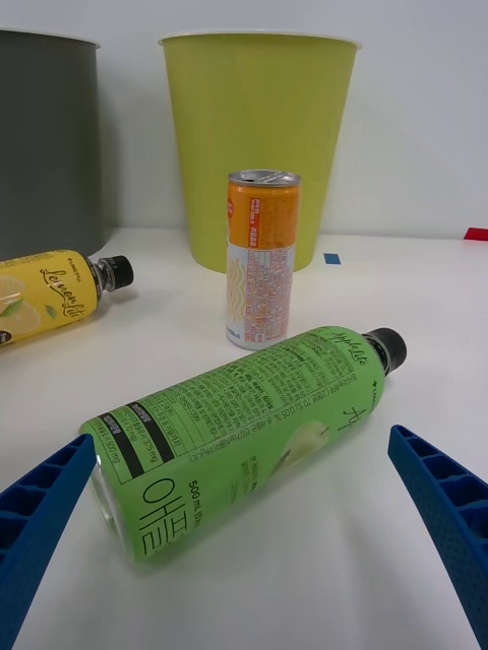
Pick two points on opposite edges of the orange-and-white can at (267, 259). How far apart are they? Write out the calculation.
Actual size: about 4.8 cm
Endpoints: (227, 257), (292, 261)
Size in the image = sqrt((292 - 227)^2 + (261 - 257)^2) = 65 px
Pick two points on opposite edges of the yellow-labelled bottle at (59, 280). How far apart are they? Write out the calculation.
Actual size: about 6.0 cm
Endpoints: (52, 252), (70, 322)
Size in the image = sqrt((70 - 52)^2 + (322 - 252)^2) = 72 px
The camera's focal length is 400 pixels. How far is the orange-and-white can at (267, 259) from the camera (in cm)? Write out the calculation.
Depth = focal length * actual size / size in the image = 400 * 4.8 / 65 = 29.5 cm
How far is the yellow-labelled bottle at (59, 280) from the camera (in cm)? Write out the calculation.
Depth = focal length * actual size / size in the image = 400 * 6.0 / 72 = 33.3 cm
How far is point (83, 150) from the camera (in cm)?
44.8
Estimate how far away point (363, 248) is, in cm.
55.8
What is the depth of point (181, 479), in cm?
15.9
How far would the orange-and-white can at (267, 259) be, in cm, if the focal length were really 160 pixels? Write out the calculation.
Depth = focal length * actual size / size in the image = 160 * 4.8 / 65 = 11.8 cm
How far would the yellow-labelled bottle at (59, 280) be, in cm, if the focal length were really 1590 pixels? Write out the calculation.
Depth = focal length * actual size / size in the image = 1590 * 6.0 / 72 = 132.5 cm
